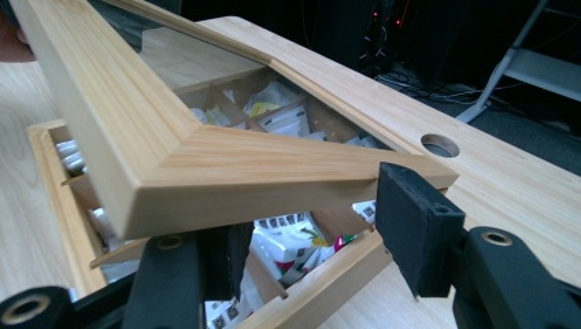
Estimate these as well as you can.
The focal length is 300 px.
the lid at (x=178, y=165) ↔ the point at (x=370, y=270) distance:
18.8 centimeters
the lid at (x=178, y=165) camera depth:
6.3 centimeters
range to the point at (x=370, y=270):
21.4 centimeters
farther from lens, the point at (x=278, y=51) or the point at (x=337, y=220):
the point at (x=278, y=51)
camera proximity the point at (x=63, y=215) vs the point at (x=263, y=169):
the point at (x=263, y=169)
